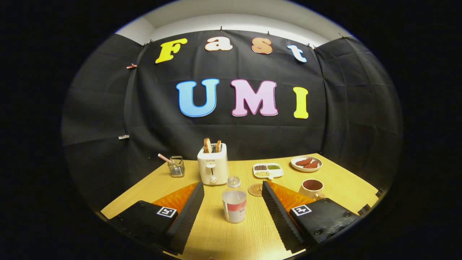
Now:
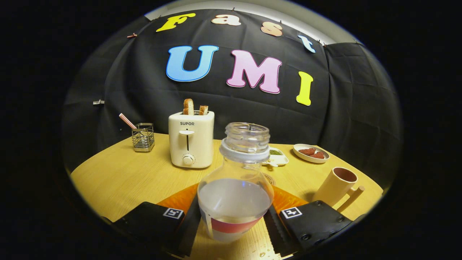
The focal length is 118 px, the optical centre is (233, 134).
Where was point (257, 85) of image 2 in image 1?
[257, 111]
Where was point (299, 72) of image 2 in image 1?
[294, 88]
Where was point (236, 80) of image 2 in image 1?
[239, 110]
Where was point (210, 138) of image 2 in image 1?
[226, 165]
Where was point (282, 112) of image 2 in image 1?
[282, 129]
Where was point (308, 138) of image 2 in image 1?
[311, 146]
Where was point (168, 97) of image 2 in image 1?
[186, 131]
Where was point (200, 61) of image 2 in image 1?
[207, 96]
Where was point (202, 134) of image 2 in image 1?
[220, 164]
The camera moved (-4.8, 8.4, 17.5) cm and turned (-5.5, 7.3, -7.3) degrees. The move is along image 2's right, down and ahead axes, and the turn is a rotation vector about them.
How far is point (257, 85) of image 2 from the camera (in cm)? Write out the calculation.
Same point in image 1: (257, 111)
Lens distortion: too large to triangulate
Depth by eye: about 65.8 cm
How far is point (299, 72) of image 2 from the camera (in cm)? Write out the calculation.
Same point in image 1: (294, 88)
Lens distortion: too large to triangulate
Depth by eye: about 69.5 cm
